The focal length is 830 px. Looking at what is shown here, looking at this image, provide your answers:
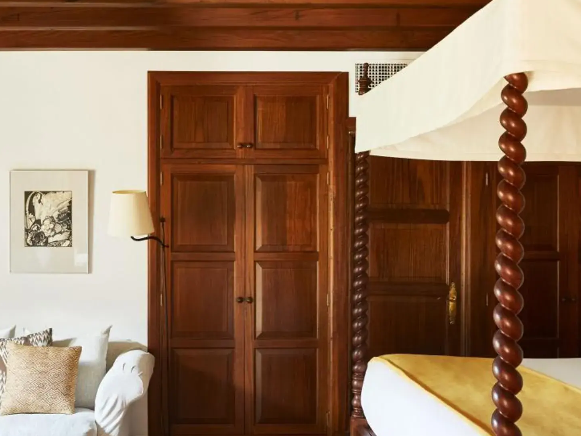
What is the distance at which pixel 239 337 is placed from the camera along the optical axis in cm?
543

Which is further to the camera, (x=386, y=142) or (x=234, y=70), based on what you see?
(x=234, y=70)

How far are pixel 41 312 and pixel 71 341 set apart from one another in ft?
1.25

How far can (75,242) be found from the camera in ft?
17.5

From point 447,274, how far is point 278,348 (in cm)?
123

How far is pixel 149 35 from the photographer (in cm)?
500

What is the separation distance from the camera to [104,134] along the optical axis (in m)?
5.36

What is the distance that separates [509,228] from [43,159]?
12.3 feet

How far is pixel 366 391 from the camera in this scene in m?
4.23

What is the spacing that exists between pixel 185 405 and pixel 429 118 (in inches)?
124

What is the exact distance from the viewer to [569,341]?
5803 mm

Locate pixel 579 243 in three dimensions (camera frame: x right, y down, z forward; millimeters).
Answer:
(1926, 173, 5788)

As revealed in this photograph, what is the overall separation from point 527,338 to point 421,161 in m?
1.38

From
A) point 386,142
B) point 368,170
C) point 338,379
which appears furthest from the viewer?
point 338,379

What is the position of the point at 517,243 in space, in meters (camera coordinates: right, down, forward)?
(0.62, 0.07, 2.34)

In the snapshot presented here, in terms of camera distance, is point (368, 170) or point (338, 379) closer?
point (368, 170)

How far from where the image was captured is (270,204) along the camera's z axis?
17.9ft

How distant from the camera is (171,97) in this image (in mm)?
5400

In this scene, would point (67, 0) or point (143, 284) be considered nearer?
point (67, 0)

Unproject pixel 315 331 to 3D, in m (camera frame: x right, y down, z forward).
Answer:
(0.16, 0.75, 5.52)

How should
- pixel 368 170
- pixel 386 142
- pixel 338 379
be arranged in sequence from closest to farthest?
pixel 386 142, pixel 368 170, pixel 338 379

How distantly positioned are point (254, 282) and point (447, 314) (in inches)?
51.3

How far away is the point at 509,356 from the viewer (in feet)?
7.63
